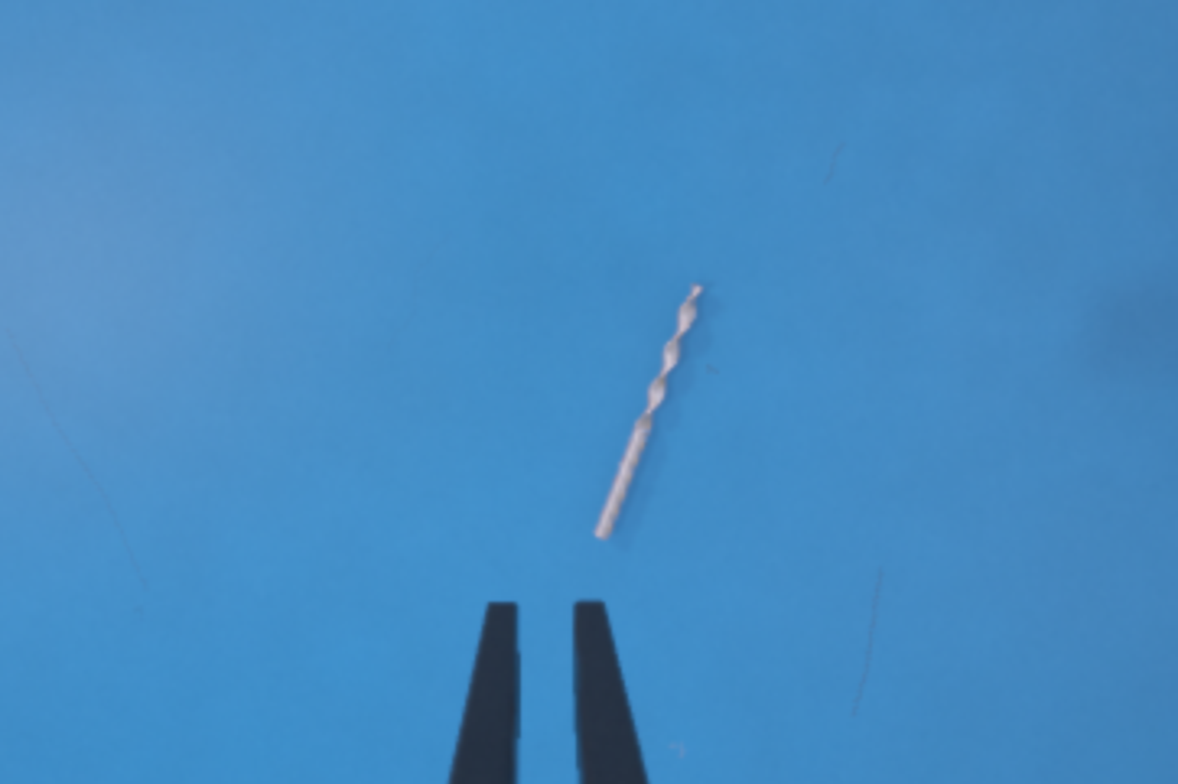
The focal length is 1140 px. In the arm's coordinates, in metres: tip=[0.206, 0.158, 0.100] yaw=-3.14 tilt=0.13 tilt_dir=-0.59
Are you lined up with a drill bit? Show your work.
Drill bit: pixel (645, 421)
Spot straight below the gripper: (595, 406)
Gap right in the picture: about 0.010 m
Gap up in the picture: about -0.002 m
Picture right, in the arm's axes = (cos(yaw), sin(yaw)) = (cos(-3.14), sin(-3.14)) = (-1.000, -0.002)
Picture up, in the arm's axes = (-sin(yaw), cos(yaw)) = (0.002, -1.000)
Move = gap right * picture right + gap up * picture up = 0.010 * (-1.000, -0.002) + (-0.002) * (0.002, -1.000) = (-0.010, 0.002) m
Goal = tip + move = (0.206, 0.158) + (-0.010, 0.002) = (0.196, 0.160) m
Length of the move = sqrt((-0.010)^2 + 0.002^2) = 0.010 m
Lined up (within 0.02 m)? 0.010 < 0.02, so yes
